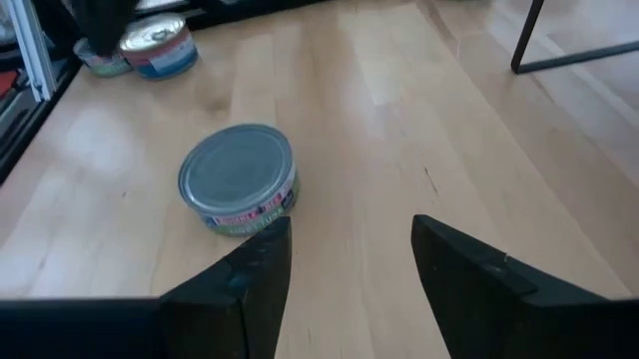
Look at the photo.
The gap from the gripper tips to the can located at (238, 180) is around 5.5 inches.
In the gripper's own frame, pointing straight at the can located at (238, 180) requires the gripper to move down.
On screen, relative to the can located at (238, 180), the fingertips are lower.
